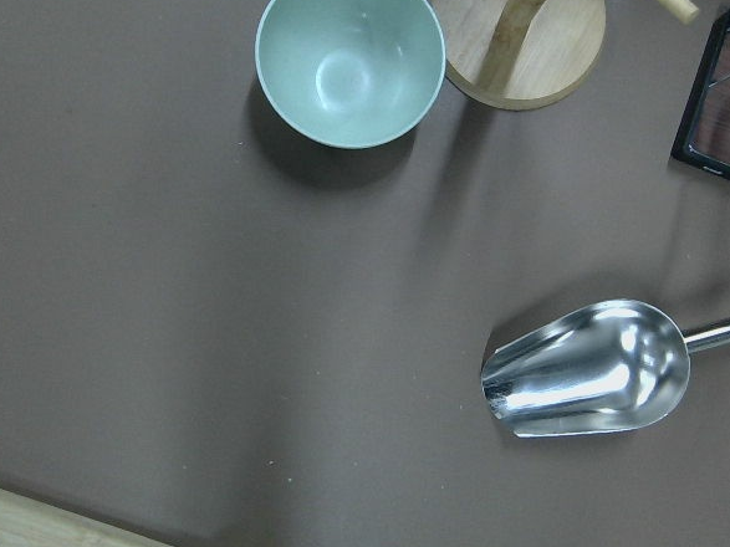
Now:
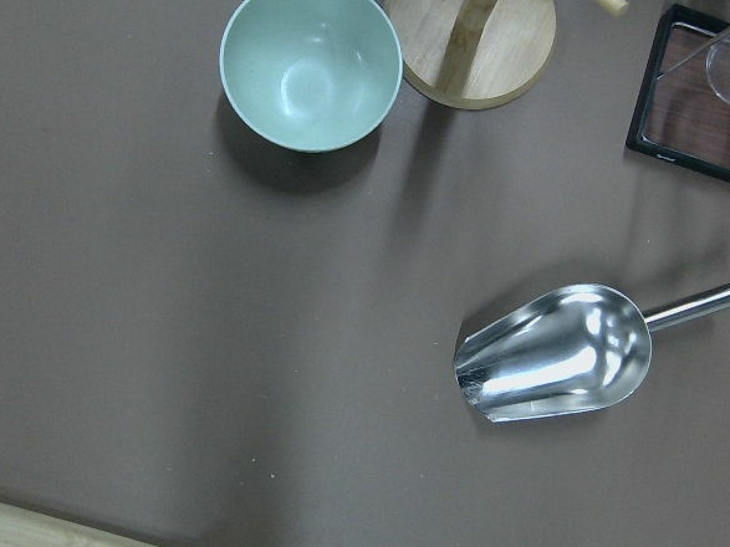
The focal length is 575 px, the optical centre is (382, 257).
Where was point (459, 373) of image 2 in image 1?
[486, 384]
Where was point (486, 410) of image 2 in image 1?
[513, 424]
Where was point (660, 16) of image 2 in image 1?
[715, 20]
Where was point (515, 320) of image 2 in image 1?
[546, 333]
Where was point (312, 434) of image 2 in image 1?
[331, 439]
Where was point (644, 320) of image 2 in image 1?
[684, 340]
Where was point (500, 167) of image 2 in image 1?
[539, 171]
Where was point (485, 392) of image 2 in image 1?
[512, 406]
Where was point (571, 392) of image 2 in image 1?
[601, 411]
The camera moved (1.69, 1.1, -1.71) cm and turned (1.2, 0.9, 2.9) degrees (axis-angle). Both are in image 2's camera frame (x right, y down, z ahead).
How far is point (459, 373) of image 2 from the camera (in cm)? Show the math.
In image 1: (486, 384)
Lens distortion: small
Without the rotation = (486, 384) rotated by (-1.2, -0.9, -2.9) degrees = (484, 391)
Disparity in x = 484 - 459 = 25 px
Pixels from centre = 484 - 382 = 102 px
Depth = (focal length * move right - pixels from centre * move ahead) / disparity = (575 * 1.69 - 102 * (-1.71)) / 25 = (971.75 - (-174.42)) / 25 = 1146.17 / 25 = 45.8 cm
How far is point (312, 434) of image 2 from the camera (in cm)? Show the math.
In image 1: (331, 439)
Lens distortion: small
Without the rotation = (331, 439) rotated by (-1.2, -0.9, -2.9) degrees = (331, 455)
Disparity in y = 455 - 434 = 21 px
Pixels from centre = 455 - 257 = 198 px
Depth = (focal length * move down - pixels from centre * move ahead) / disparity = (575 * 1.1 - 198 * (-1.71)) / 21 = (632.5 - (-338.58)) / 21 = 971.08 / 21 = 46.2 cm
